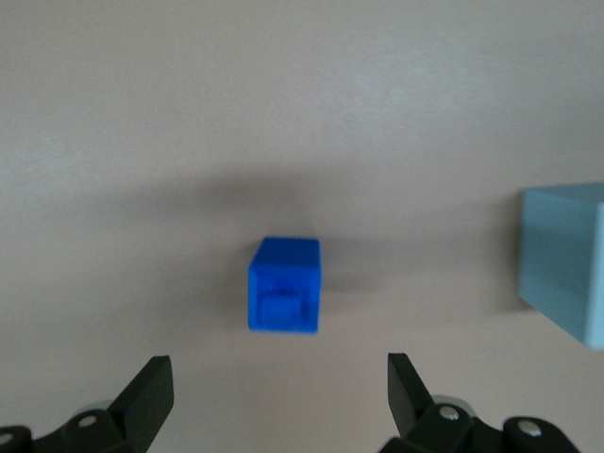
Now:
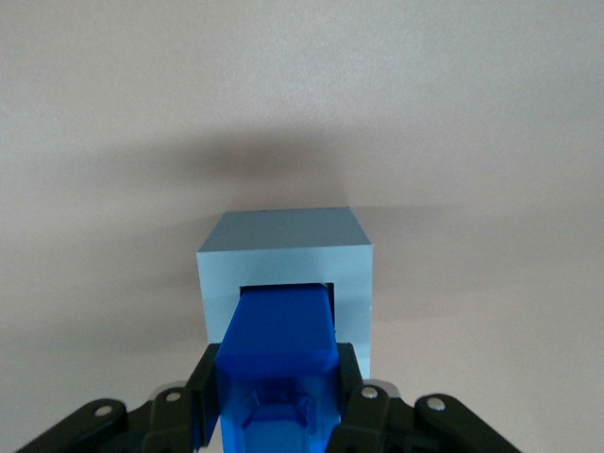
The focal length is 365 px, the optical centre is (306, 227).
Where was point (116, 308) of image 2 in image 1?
[399, 284]
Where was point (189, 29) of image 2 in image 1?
[510, 29]
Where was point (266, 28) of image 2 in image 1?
[580, 25]
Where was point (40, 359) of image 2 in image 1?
[319, 335]
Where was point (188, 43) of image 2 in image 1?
[508, 42]
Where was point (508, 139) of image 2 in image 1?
out of view
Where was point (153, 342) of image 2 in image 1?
[427, 317]
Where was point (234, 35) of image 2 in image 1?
[550, 32]
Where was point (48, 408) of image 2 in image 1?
[317, 383]
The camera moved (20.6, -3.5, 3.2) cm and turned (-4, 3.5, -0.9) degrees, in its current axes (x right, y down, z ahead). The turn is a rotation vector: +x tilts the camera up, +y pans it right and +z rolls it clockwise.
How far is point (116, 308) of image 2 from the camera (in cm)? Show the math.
Same point in image 1: (399, 284)
Lens distortion: small
With the camera's turn undone = (399, 284) rotated by (4, -3.5, 0.9) degrees = (374, 259)
Parallax in x = 374 - 116 = 258 px
Pixels from centre = 374 - 306 = 68 px
Depth = (focal length * move right - pixels from centre * move ahead) / parallax = (365 * 20.6 - 68 * 3.2) / 258 = (7519 - 217.6) / 258 = 7301.4 / 258 = 28.3 cm
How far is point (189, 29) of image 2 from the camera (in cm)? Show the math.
Same point in image 1: (510, 29)
Lens distortion: small
With the camera's turn undone = (510, 29) rotated by (4, -3.5, 0.9) degrees = (492, 5)
Parallax in x = 492 - 189 = 303 px
Pixels from centre = 492 - 306 = 186 px
Depth = (focal length * move right - pixels from centre * move ahead) / parallax = (365 * 20.6 - 186 * 3.2) / 303 = (7519 - 595.2) / 303 = 6923.8 / 303 = 22.9 cm
